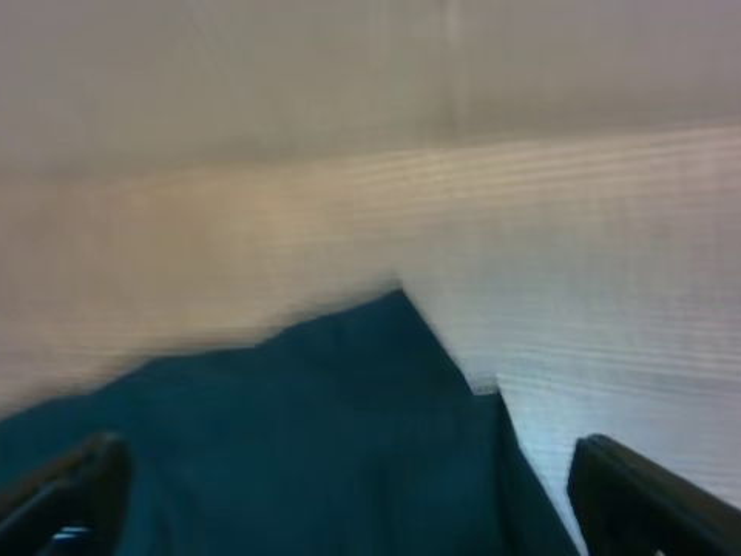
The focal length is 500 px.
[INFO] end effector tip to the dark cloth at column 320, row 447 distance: 0.188m
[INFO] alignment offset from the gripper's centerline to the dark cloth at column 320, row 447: 0.017m to the left, 0.127m down
